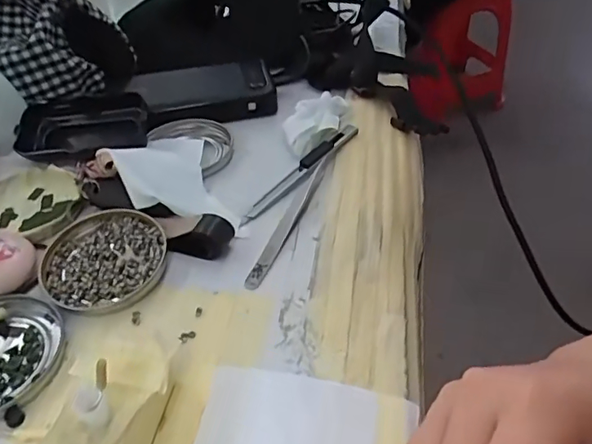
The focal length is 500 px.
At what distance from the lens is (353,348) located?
276mm

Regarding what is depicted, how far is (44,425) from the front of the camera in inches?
9.77

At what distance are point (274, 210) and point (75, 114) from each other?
8.15 inches

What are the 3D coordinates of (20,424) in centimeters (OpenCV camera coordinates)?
(-13.9, 10.3, 25.0)

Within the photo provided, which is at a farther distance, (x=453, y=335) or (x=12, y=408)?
(x=453, y=335)

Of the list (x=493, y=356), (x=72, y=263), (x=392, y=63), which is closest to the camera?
(x=72, y=263)

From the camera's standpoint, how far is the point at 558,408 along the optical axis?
16.5 centimetres

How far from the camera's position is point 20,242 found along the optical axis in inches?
12.61

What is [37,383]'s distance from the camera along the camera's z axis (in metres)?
0.264

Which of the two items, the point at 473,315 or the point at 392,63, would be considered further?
the point at 473,315

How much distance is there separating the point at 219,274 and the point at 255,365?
71mm

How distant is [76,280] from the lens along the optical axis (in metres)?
0.312

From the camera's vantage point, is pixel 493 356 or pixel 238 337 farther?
pixel 493 356

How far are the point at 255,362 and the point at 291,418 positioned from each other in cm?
3.8

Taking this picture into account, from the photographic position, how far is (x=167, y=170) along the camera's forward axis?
0.376 metres

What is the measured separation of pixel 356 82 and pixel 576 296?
1882mm

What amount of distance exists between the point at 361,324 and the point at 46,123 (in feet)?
1.076

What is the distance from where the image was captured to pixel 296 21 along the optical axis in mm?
555

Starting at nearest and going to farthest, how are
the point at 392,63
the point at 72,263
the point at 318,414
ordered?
the point at 318,414 → the point at 72,263 → the point at 392,63

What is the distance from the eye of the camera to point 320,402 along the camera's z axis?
25.1 cm

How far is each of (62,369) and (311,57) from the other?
0.366m

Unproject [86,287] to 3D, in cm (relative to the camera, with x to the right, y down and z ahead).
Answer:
(-13.0, 4.1, 30.8)

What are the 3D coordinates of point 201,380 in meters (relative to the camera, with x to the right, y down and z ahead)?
(-0.051, 0.085, 0.265)
